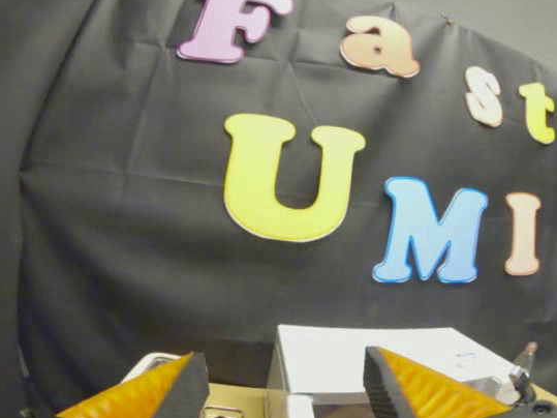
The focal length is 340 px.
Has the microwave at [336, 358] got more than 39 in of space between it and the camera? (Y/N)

N

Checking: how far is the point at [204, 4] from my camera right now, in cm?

80.2

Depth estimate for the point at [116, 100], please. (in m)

0.720

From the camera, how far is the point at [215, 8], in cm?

81.0

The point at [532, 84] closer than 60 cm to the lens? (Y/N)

N

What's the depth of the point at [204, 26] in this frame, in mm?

800

